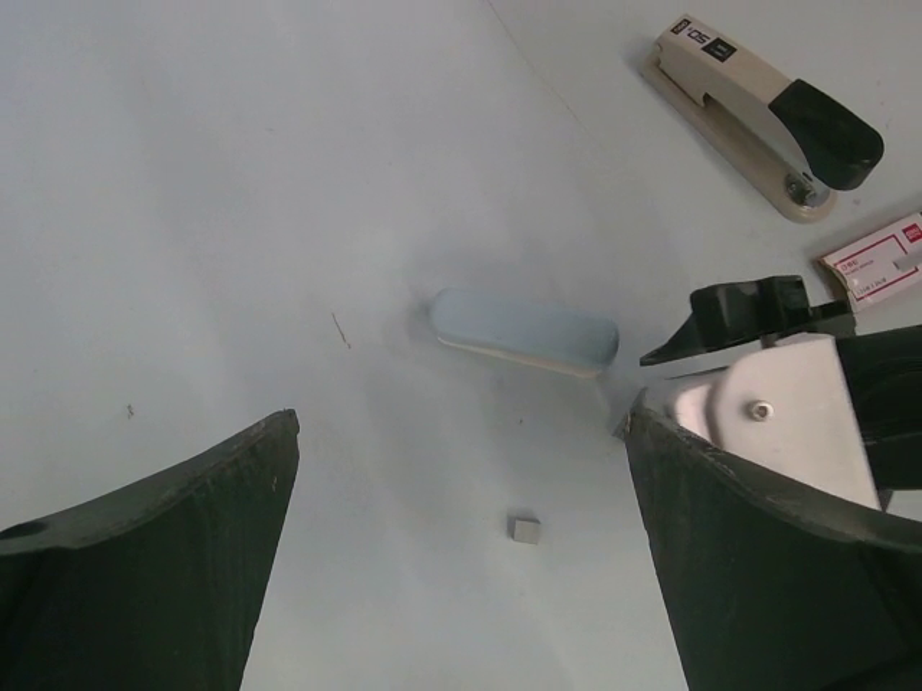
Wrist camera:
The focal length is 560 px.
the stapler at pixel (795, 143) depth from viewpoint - 0.335 m
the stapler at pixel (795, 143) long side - 0.153 m
